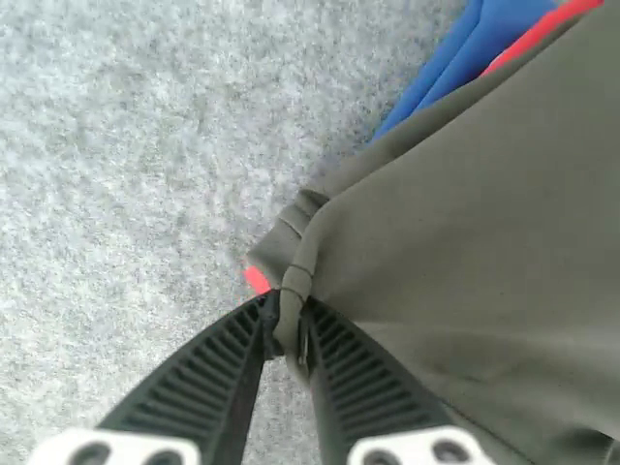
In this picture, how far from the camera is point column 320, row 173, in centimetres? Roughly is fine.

20 cm.

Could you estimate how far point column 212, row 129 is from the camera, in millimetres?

192 mm.

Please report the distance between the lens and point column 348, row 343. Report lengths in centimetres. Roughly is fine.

11 cm.

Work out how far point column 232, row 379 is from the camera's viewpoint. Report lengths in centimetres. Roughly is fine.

9 cm.

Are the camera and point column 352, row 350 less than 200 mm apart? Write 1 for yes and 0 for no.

1

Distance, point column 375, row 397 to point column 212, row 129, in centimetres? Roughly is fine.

14 cm.

